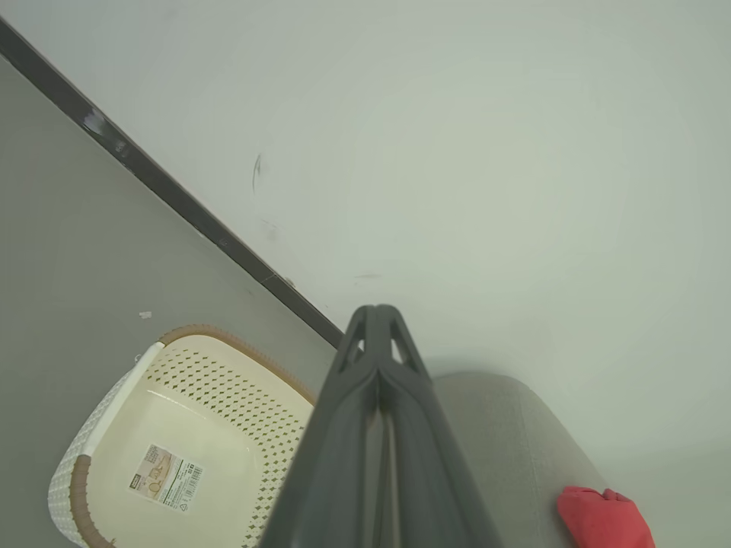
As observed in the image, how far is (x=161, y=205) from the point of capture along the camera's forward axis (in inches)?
22.65

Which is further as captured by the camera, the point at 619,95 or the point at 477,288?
the point at 477,288

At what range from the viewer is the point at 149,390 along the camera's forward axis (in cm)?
45.5

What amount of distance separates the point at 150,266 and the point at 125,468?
0.254 m

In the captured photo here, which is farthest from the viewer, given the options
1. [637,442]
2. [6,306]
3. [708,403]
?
[637,442]

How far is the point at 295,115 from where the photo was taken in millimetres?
481

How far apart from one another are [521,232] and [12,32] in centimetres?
73.6

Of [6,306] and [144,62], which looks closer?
[6,306]

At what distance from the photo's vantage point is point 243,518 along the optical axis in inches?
18.99

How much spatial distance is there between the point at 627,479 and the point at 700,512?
40.0 centimetres

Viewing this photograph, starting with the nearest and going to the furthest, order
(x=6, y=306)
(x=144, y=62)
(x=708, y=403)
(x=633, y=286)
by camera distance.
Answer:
(x=6, y=306)
(x=144, y=62)
(x=633, y=286)
(x=708, y=403)

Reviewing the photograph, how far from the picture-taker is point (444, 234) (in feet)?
1.864

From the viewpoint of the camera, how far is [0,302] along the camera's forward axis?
37.3 cm

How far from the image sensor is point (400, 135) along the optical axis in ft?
1.554

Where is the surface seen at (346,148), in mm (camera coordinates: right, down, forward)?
(-25, -171, 500)

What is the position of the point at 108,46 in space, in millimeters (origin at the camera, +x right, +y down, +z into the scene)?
(-325, -288, 458)

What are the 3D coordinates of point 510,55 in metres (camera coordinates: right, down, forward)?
(0.159, -0.240, 0.390)

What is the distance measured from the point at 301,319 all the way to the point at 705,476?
3.913ft

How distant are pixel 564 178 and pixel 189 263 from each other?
55.3 centimetres

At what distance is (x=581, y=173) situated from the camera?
18.31 inches

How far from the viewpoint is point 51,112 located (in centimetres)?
48.1

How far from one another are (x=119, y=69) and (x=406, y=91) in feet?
1.233

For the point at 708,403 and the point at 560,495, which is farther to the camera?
the point at 708,403
